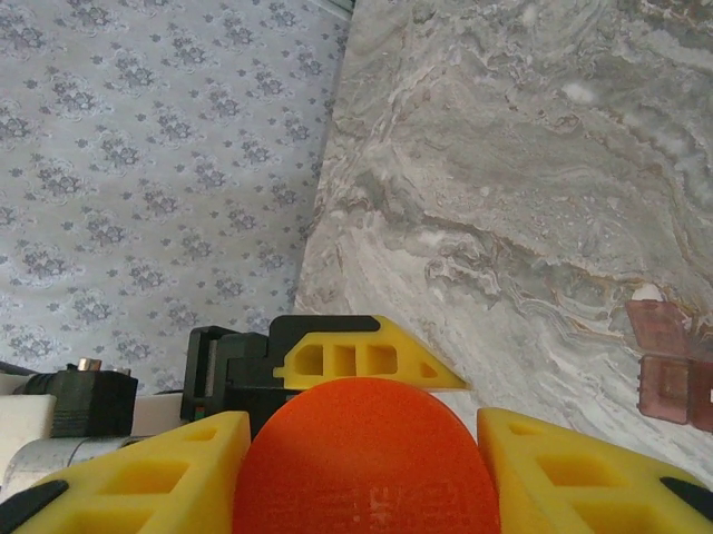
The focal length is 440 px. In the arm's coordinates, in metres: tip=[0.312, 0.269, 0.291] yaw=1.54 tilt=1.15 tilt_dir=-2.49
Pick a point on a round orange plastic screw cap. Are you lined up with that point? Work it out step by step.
Round orange plastic screw cap: at (362, 455)
Spot straight below the gripper: (362, 432)
Gap right in the picture ≈ 0.012 m
Gap up in the picture ≈ -0.004 m
Picture right, in the arm's axes = (cos(yaw), sin(yaw)) = (cos(1.54), sin(1.54)) = (0.031, 1.000)
Picture up, in the arm's axes = (-sin(yaw), cos(yaw)) = (-1.000, 0.031)
Move = gap right * picture right + gap up * picture up = 0.012 * (0.031, 1.000) + (-0.004) * (-1.000, 0.031) = (0.004, 0.012) m
New position = tip + move = (0.312, 0.269) + (0.004, 0.012) = (0.316, 0.281) m
Distance to move = sqrt(0.004^2 + 0.012^2) = 0.013 m
Lined up (within 0.02 m)? 0.013 < 0.02, so yes
